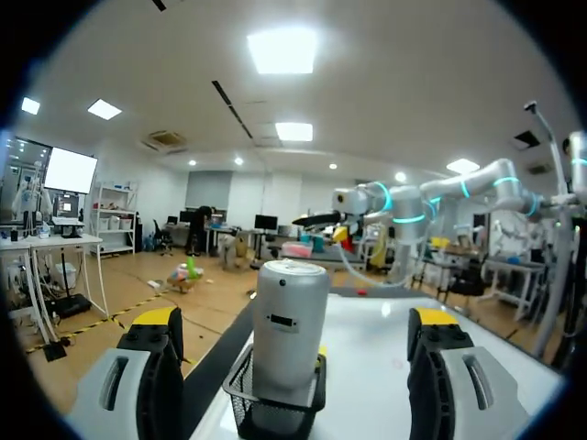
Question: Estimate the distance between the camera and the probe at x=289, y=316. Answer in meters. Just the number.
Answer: 0.11

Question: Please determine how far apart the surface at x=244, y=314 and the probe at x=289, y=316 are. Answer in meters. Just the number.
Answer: 0.39

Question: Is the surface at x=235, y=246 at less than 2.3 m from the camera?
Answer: no

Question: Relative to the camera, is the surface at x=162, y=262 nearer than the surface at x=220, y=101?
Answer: no

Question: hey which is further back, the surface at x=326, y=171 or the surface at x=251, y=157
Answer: surface at x=326, y=171

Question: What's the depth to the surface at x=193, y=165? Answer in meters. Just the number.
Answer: 4.77

